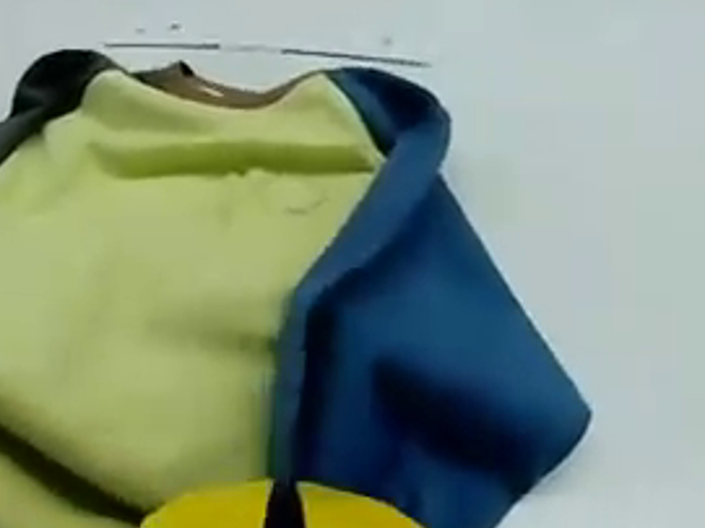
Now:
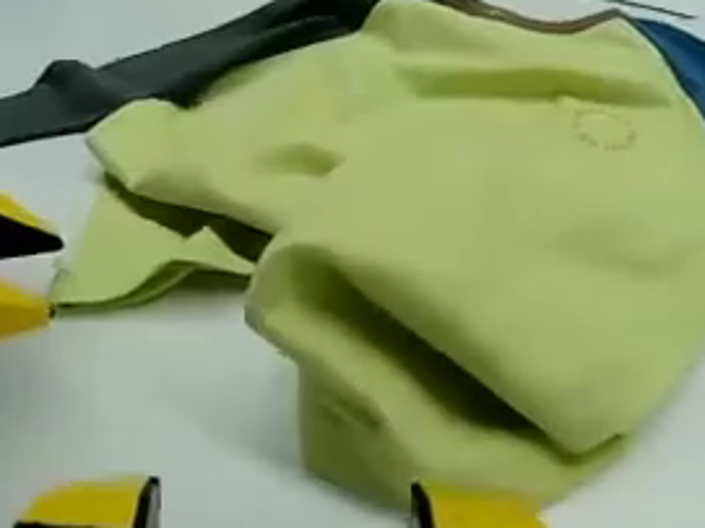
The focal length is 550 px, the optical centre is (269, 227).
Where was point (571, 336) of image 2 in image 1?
[175, 421]
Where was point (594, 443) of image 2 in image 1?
hidden
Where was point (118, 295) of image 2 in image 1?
out of view
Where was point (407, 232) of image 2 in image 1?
out of view
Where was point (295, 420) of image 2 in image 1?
out of view
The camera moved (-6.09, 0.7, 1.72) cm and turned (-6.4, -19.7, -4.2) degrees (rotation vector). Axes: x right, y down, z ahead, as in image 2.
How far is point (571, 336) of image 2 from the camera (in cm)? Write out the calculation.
Same point in image 1: (175, 421)
Lens distortion: too large to triangulate
Depth: about 13.3 cm
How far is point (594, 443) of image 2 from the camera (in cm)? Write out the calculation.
Same point in image 1: hidden, so can't triangulate
Depth: about 12.5 cm
